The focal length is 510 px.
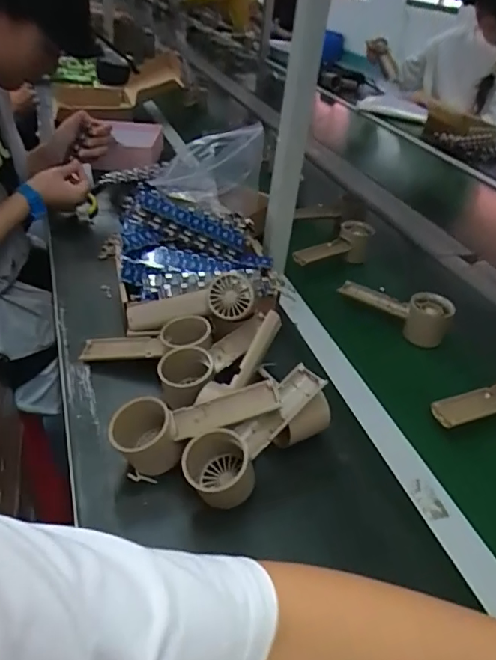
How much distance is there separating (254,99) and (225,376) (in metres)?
2.525

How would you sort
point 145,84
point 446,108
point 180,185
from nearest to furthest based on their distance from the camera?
point 180,185, point 145,84, point 446,108

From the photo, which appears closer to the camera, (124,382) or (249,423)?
(249,423)

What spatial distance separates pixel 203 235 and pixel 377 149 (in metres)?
1.629

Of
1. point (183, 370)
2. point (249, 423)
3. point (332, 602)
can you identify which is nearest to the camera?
point (332, 602)

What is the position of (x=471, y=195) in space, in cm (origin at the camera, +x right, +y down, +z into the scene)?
(92.9, -55.9, 213.7)

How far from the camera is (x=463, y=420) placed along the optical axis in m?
0.562

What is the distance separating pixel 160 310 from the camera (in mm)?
621

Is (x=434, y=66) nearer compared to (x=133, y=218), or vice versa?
(x=133, y=218)

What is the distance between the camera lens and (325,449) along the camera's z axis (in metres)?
0.532

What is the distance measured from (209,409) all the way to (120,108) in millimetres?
1188

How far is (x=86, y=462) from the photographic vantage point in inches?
20.37

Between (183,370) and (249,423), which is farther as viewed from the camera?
(183,370)

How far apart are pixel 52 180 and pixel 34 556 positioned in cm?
77.4

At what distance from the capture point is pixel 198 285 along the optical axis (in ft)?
2.152

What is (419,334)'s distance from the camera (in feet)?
2.304

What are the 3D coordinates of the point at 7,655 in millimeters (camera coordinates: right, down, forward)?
(-86, 116, 183)

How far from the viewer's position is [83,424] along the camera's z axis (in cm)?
54.2

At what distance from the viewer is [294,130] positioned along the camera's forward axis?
2.227ft

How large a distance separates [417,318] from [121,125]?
90.3 centimetres

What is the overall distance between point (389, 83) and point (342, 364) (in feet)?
5.762

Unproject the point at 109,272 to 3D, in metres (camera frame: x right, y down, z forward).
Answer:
(-0.217, -0.091, 0.806)

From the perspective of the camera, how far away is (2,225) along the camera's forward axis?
0.810 meters
